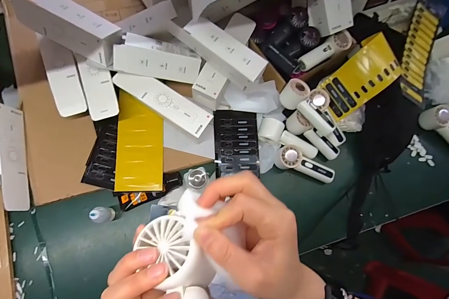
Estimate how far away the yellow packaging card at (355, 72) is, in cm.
64.4
